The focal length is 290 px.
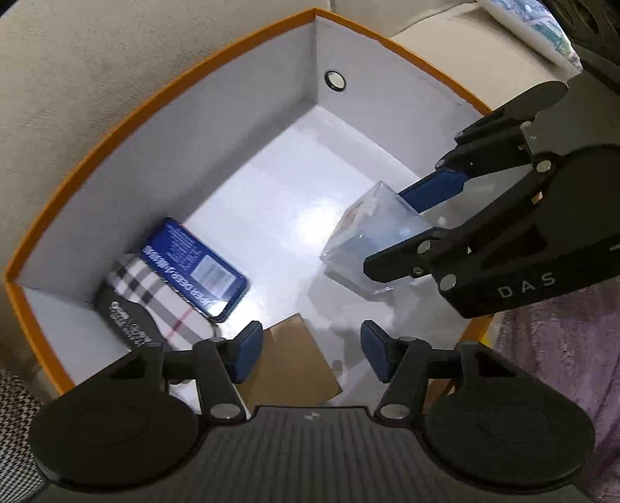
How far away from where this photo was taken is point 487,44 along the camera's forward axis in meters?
0.327

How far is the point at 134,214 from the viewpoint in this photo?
17.2 cm

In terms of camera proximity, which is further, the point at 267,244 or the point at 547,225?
the point at 267,244

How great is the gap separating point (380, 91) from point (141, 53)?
0.180m

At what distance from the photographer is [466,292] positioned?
10.4cm

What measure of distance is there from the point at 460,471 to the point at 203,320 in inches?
7.30

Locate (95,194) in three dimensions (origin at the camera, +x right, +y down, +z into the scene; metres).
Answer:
(-0.125, -0.037, 0.131)

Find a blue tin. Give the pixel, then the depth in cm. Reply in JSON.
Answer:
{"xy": [202, 267], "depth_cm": 20.1}

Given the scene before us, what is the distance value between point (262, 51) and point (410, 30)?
314 mm

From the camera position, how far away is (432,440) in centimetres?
4.7

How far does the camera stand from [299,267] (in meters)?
0.219

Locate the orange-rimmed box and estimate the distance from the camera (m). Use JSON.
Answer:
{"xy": [163, 97], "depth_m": 0.132}

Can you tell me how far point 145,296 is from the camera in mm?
187

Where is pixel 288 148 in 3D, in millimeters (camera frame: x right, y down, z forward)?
(-20, -95, 241)

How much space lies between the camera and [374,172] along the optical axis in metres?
0.241

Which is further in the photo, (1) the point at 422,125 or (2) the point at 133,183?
(1) the point at 422,125

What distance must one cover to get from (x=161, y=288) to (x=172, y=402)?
6.08 inches

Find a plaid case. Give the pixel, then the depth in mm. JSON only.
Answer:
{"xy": [151, 298], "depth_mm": 188}

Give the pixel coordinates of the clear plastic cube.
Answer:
(374,248)

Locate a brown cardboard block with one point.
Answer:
[298, 360]

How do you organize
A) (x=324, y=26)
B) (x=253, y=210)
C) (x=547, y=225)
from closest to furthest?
(x=547, y=225) → (x=324, y=26) → (x=253, y=210)

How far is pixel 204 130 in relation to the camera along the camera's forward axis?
0.579ft
